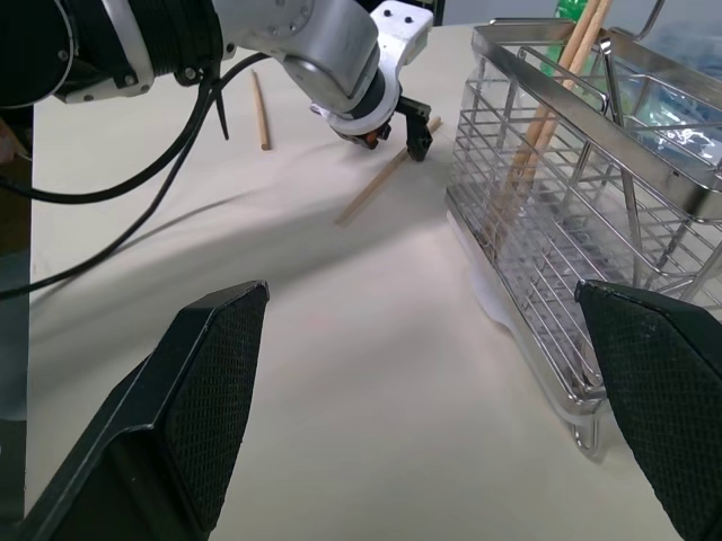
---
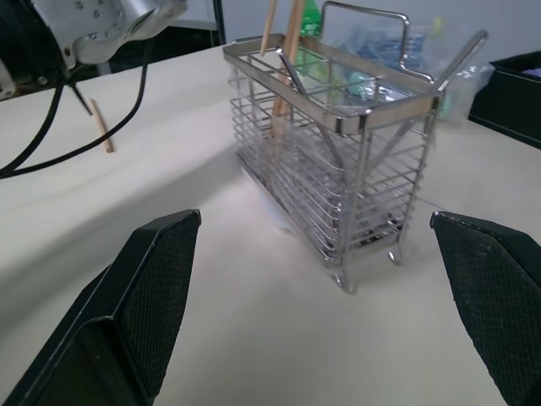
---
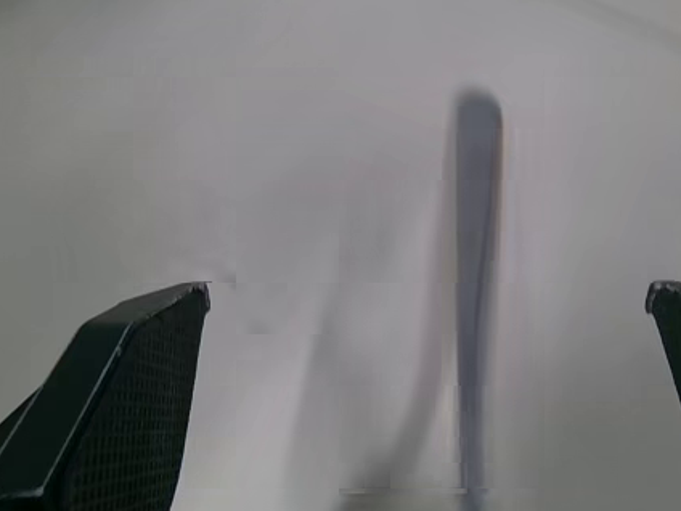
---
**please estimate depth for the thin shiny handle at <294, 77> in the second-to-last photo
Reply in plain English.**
Somewhere near 231 mm.

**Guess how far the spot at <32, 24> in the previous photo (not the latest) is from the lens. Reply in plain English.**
Looks like 212 mm.

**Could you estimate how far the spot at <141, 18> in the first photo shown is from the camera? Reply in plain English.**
Roughly 206 mm from the viewpoint.

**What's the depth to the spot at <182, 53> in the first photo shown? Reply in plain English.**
226 mm from the camera.

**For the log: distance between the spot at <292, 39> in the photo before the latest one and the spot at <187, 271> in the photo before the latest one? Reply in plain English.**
Just about 314 mm.

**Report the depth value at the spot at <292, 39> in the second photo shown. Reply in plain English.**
339 mm.

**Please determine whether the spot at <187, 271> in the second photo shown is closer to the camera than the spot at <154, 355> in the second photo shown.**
No.

